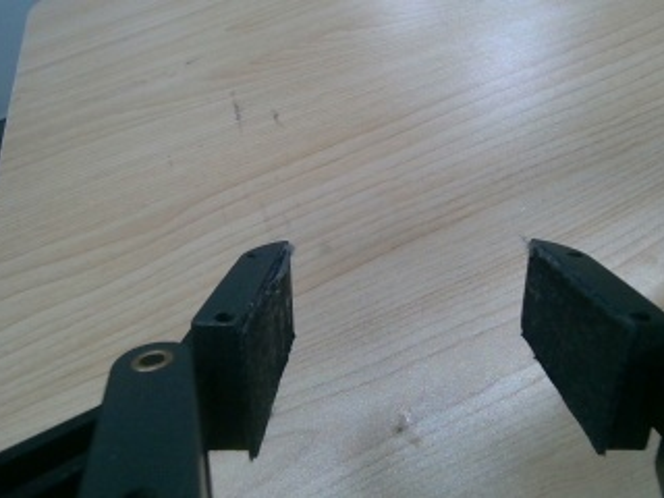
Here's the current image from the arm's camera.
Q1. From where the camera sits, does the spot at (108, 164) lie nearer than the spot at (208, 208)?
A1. No

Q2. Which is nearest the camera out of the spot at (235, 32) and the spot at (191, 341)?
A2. spot at (191, 341)

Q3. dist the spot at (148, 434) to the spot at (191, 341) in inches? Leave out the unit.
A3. 0.8

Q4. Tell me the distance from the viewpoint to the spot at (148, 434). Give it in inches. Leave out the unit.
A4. 2.2

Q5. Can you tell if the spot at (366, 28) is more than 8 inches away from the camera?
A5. Yes

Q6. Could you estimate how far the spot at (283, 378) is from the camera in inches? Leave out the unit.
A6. 6.6

